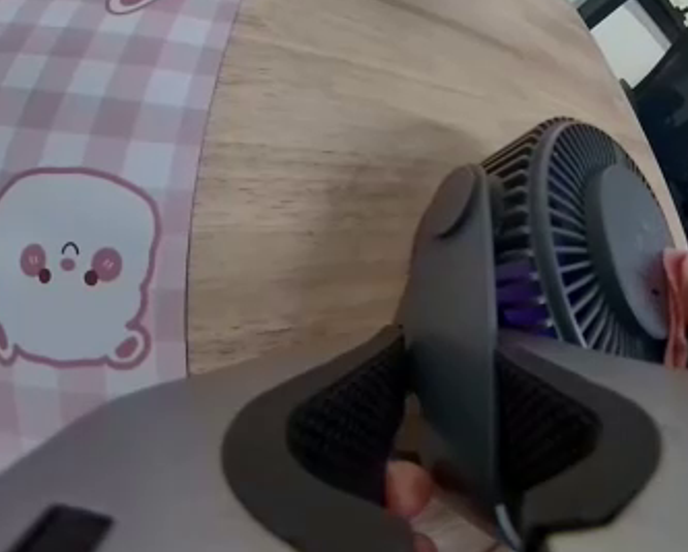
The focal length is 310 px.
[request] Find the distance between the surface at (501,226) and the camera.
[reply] 99 millimetres
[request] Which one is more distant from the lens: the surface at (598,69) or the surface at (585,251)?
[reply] the surface at (598,69)
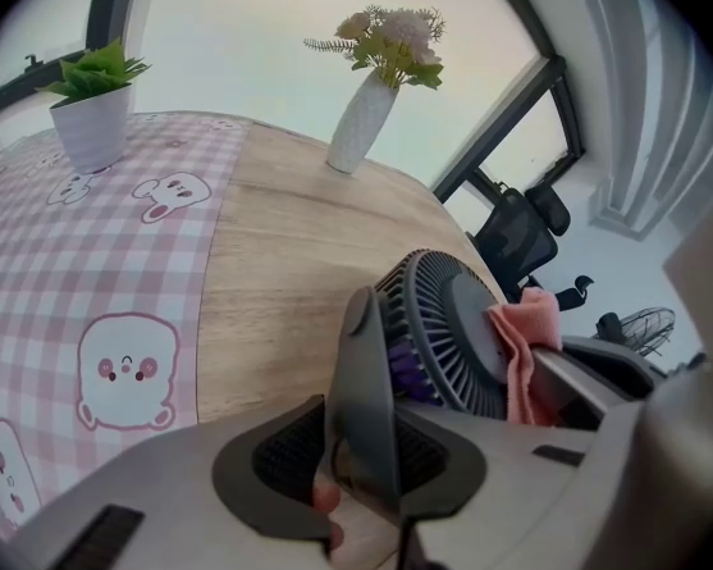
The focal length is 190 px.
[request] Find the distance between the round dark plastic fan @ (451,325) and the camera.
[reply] 115 millimetres
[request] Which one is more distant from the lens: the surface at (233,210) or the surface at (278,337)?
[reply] the surface at (233,210)
